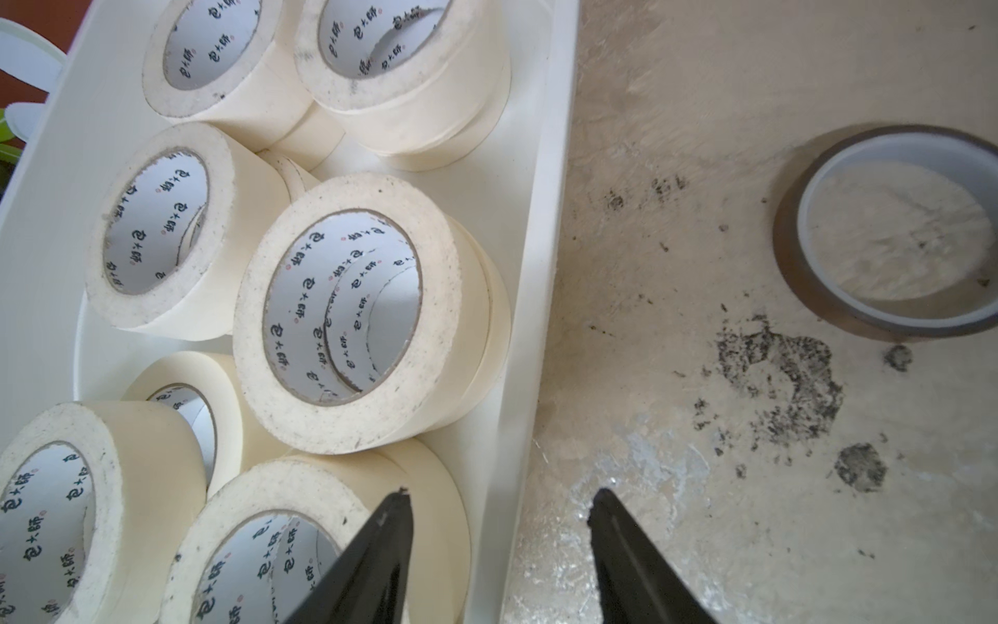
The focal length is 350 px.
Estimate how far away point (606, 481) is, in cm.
17.7
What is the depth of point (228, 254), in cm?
18.0
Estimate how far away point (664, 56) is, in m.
0.216
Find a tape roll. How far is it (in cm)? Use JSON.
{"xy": [185, 217], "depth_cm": 24.3}
